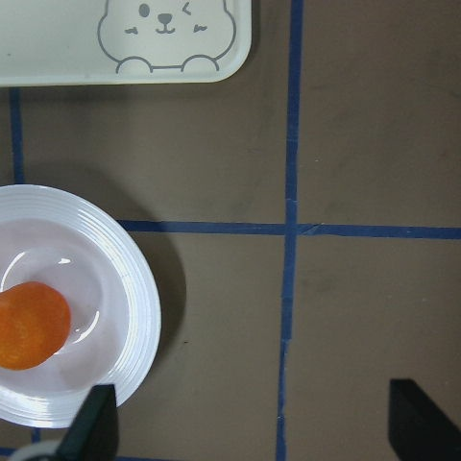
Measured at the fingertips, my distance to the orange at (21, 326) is 10 inches.
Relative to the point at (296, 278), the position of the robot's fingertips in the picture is lower.
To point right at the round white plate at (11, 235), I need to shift 8 inches to the left and 1 inch up.
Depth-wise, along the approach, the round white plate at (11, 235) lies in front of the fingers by 9 inches.
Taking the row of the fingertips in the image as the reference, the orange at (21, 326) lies above it.
